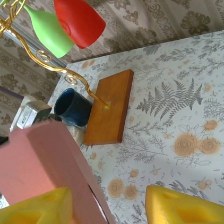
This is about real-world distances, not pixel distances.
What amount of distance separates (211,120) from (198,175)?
3.99 inches

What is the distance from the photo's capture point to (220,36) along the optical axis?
0.451 m

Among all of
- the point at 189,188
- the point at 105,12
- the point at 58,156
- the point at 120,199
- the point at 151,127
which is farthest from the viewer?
the point at 105,12

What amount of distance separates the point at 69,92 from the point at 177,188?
0.396 m

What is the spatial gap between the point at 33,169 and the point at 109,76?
532 mm

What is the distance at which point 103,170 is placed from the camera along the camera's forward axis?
0.486 meters

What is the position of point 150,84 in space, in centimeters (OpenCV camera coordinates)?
(9.4, -6.8, 52.2)

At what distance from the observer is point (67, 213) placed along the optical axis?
8.2 centimetres

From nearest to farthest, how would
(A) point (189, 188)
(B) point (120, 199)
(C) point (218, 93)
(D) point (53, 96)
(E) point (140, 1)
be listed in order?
1. (A) point (189, 188)
2. (C) point (218, 93)
3. (B) point (120, 199)
4. (E) point (140, 1)
5. (D) point (53, 96)

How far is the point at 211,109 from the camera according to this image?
1.271 feet

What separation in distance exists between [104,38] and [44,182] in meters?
0.625

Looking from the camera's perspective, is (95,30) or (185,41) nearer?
(95,30)

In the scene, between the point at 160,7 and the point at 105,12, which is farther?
the point at 105,12

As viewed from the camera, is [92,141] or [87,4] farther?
[92,141]

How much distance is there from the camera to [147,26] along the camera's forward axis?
556mm

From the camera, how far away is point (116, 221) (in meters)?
0.399

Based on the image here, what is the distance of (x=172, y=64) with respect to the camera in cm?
50.3

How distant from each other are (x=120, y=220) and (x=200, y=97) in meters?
0.287

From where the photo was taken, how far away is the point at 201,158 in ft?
1.169

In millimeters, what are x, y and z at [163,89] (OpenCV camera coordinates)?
(120, -52, 485)

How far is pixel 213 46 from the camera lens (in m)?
0.452

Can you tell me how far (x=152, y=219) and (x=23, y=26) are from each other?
0.866 meters

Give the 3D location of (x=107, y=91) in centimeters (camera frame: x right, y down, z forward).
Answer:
(-1.3, -5.9, 59.4)
